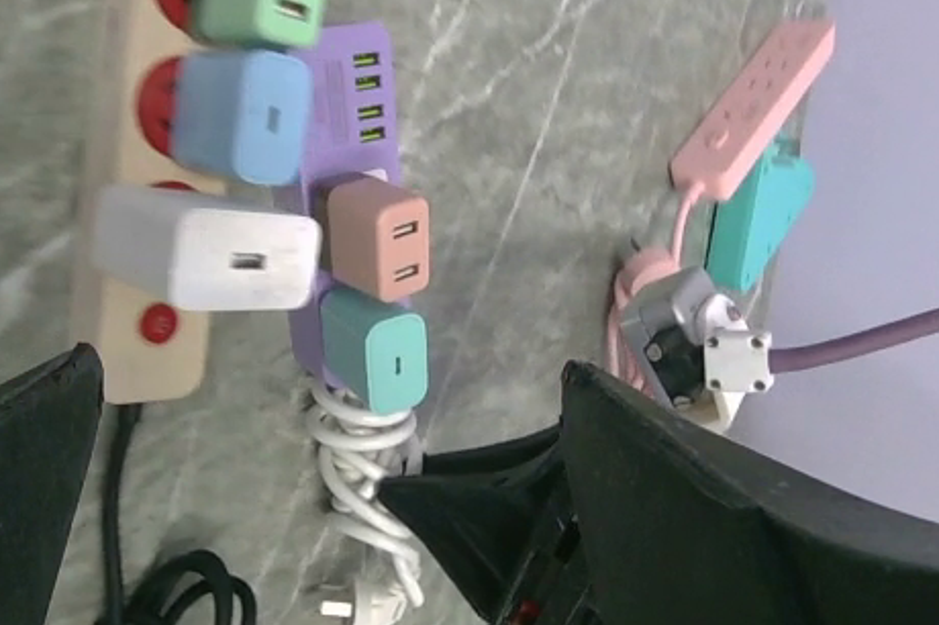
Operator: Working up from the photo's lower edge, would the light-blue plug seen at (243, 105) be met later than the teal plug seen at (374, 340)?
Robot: yes
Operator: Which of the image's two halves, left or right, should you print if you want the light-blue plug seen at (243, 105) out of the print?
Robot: right
